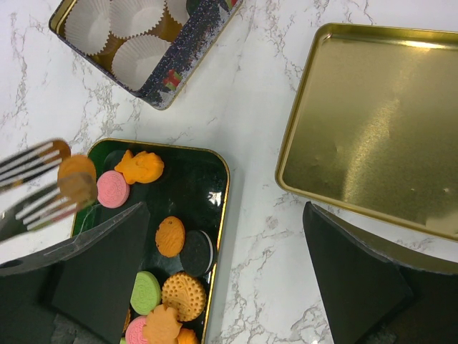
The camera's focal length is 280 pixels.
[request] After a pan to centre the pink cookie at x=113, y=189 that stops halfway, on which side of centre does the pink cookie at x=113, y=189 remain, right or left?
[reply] left
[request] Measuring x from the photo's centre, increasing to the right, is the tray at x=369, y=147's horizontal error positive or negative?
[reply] positive
